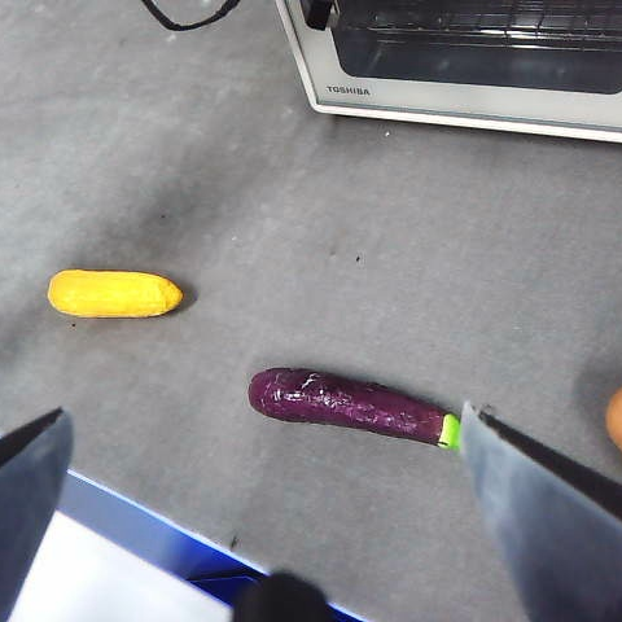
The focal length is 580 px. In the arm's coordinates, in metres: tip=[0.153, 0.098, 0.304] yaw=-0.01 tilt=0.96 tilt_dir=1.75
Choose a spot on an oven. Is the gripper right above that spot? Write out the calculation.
Oven: at (564, 68)
Spot straight below the gripper: (387, 589)
Gap right in the image ~ 0.168 m
Gap up in the image ~ 0.327 m
Image right, in the arm's axes = (cos(yaw), sin(yaw)) = (cos(-0.01), sin(-0.01)) = (1.000, -0.010)
Image up, in the arm's axes = (-sin(yaw), cos(yaw)) = (0.010, 1.000)
Move = gap right * image right + gap up * image up = 0.168 * (1.000, -0.010) + 0.327 * (0.010, 1.000) = (0.171, 0.325) m
Target = tip + move = (0.153, 0.098) + (0.171, 0.325) = (0.324, 0.423) m
Distance to move = sqrt(0.171**2 + 0.325**2) = 0.367 m
Lined up (within 0.02 m)? 0.367 >= 0.02, so no
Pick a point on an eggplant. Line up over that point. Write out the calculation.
Eggplant: at (305, 395)
Spot straight below the gripper: (387, 589)
Gap right in the image ~ -0.042 m
Gap up in the image ~ 0.120 m
Image right, in the arm's axes = (cos(yaw), sin(yaw)) = (cos(-0.01), sin(-0.01)) = (1.000, -0.010)
Image up, in the arm's axes = (-sin(yaw), cos(yaw)) = (0.010, 1.000)
Move = gap right * image right + gap up * image up = -0.042 * (1.000, -0.010) + 0.120 * (0.010, 1.000) = (-0.041, 0.120) m
Target = tip + move = (0.153, 0.098) + (-0.041, 0.120) = (0.112, 0.218) m
Distance to move = sqrt((-0.041)**2 + 0.120**2) = 0.127 m
Lined up before moving (within 0.02 m)? 0.127 >= 0.02, so no
